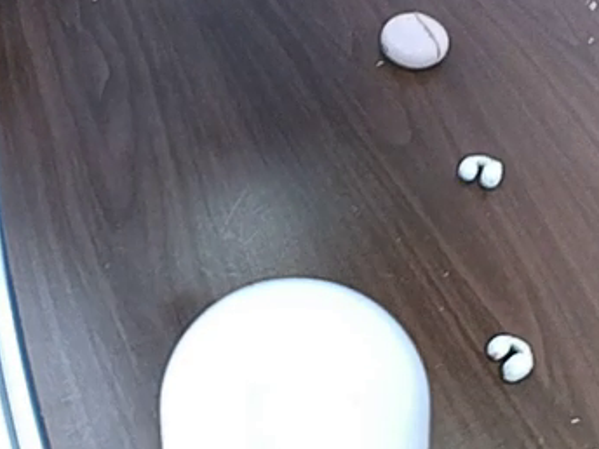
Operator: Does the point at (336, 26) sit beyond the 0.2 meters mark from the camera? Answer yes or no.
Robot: Yes.
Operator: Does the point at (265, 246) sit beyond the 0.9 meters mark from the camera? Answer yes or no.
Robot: No.
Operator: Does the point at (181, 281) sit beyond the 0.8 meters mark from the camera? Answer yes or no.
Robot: No.
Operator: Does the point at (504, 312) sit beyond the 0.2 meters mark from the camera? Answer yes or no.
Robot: Yes.
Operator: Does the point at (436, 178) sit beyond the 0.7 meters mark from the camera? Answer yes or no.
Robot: No.
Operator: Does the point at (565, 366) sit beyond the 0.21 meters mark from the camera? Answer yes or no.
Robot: Yes.
